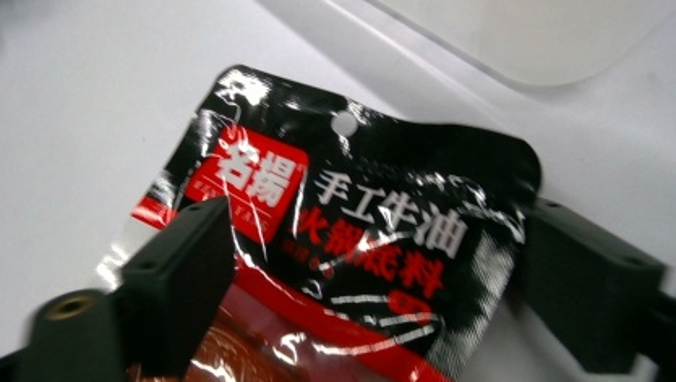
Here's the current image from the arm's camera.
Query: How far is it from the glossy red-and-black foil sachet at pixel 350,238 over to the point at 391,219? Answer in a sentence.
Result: My estimate is 13 millimeters.
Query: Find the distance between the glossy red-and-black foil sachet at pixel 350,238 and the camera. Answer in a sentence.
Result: It's roughly 100 millimeters from the lens.
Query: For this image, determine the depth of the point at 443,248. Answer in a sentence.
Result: I'd estimate 96 millimeters.
